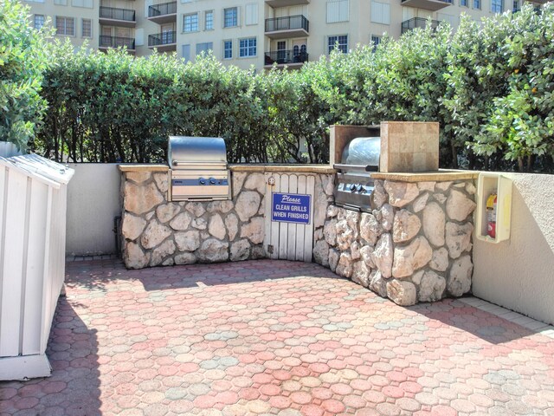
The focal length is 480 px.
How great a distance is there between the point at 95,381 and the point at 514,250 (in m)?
4.27

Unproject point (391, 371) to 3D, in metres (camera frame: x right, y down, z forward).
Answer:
(0.92, 1.30, 3.81)

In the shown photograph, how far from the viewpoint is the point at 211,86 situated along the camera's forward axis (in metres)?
8.37

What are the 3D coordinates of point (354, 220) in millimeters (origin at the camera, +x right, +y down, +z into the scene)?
(1007, 163, 6199)

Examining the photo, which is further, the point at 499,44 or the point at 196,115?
the point at 196,115

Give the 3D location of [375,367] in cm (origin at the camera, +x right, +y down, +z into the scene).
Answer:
(80, 129, 388)

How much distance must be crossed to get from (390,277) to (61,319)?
3.54 metres

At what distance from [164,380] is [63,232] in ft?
7.84

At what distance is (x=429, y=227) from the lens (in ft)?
17.7

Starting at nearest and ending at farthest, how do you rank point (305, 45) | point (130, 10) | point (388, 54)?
point (388, 54) → point (305, 45) → point (130, 10)

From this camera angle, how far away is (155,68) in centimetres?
811

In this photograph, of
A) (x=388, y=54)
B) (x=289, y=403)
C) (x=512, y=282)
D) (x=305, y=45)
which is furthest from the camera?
(x=305, y=45)

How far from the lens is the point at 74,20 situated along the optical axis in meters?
40.3

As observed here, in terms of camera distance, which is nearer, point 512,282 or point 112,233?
point 512,282

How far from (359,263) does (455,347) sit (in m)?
2.00

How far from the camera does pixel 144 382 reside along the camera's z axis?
355 centimetres

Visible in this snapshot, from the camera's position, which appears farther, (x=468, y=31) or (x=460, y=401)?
(x=468, y=31)

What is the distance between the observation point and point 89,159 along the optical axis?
8.38 metres

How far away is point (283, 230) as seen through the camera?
293 inches

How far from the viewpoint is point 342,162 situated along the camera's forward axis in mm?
6754

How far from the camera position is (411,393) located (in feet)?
11.4

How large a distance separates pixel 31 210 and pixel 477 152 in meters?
5.32

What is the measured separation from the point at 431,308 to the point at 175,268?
361 centimetres
